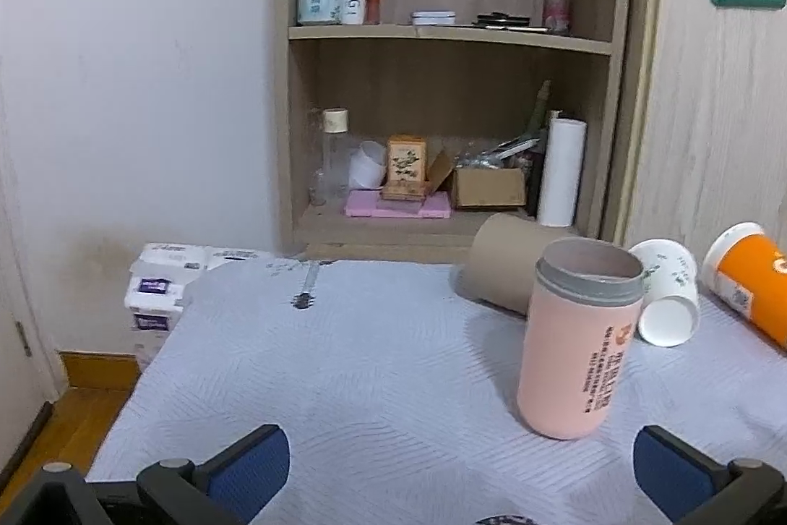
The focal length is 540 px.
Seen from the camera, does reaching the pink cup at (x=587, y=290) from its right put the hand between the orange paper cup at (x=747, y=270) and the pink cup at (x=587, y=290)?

yes

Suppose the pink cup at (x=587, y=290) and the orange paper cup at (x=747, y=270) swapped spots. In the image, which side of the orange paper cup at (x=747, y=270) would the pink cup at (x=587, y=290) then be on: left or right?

right

